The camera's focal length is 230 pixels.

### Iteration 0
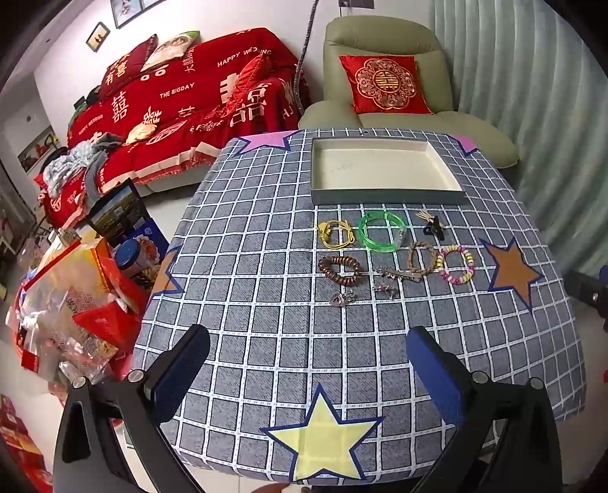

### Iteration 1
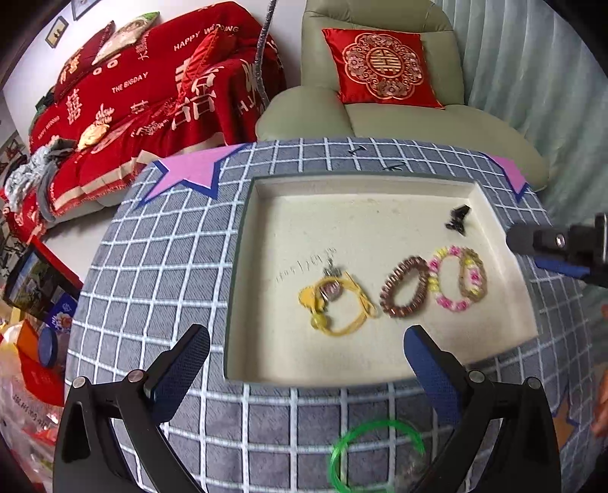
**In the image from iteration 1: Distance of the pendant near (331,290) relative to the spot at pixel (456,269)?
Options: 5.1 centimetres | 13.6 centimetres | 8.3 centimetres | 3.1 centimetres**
13.6 centimetres

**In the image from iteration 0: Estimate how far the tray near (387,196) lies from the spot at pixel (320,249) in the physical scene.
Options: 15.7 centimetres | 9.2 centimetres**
15.7 centimetres

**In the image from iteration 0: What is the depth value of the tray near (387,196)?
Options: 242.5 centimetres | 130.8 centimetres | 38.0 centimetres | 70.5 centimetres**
38.0 centimetres

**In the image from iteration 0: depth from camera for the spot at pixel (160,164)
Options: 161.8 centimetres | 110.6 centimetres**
110.6 centimetres

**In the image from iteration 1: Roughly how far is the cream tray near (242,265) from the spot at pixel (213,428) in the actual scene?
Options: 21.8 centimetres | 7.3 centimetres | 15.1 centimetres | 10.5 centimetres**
15.1 centimetres

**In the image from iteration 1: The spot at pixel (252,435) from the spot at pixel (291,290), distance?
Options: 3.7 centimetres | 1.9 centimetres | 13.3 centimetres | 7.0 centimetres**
13.3 centimetres

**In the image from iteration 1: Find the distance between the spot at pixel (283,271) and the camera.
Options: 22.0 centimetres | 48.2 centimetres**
22.0 centimetres

